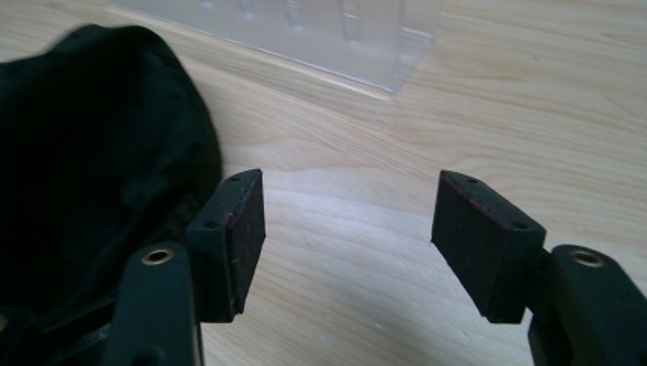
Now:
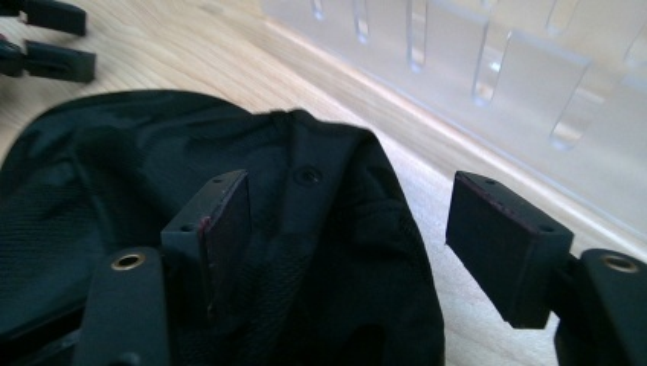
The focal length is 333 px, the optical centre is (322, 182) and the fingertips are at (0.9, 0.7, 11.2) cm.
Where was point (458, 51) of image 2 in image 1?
out of view
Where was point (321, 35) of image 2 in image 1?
[160, 9]
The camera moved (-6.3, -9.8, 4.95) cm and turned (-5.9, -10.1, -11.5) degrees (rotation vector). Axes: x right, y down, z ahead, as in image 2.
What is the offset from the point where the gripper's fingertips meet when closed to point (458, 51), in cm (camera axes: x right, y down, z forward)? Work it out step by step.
Match in image 1: out of view, so can't triangulate
Depth by eye ~ 15.9 cm
Right of the camera = (x - centre x) * depth / focal length = (458 - 322) * 15.9 / 333 = 6.5 cm
Down from the camera = (y - centre y) * depth / focal length = (51 - 182) * 15.9 / 333 = -6.3 cm
From the fingertips = (right, down, depth) - fingertips = (6.5, -6.3, 15.9) - (0.9, 0.7, 11.2) = (5.6, -7.0, 4.7) cm
Between the fingers? no
